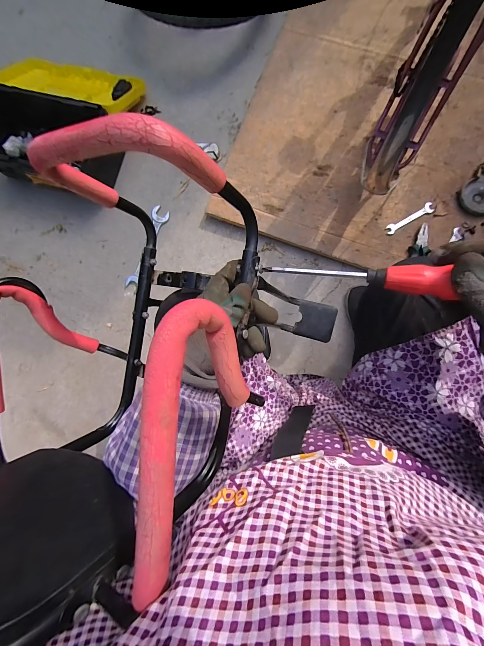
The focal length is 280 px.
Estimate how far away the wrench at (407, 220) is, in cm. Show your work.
Edge pixels: (385, 233), (434, 205)
Actual span parallel to the image plane ≈ 16.1 cm
Apparent span = sqrt((434 - 385)^2 + (233 - 205)^2) = 56 px
Distance = focal length * actual span / apparent span = 280 * 16.1 / 56 = 80.5 cm
